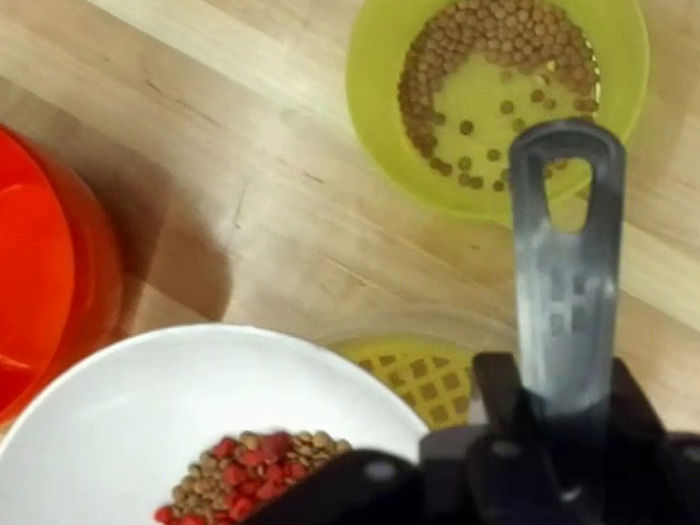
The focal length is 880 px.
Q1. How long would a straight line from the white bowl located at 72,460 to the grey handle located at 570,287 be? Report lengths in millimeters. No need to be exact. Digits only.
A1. 212

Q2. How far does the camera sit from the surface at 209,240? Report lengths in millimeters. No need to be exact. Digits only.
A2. 425

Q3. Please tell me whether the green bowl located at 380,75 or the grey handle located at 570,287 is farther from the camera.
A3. green bowl

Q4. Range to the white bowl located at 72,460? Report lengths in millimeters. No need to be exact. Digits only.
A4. 299

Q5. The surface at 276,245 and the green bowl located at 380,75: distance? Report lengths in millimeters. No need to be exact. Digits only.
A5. 91

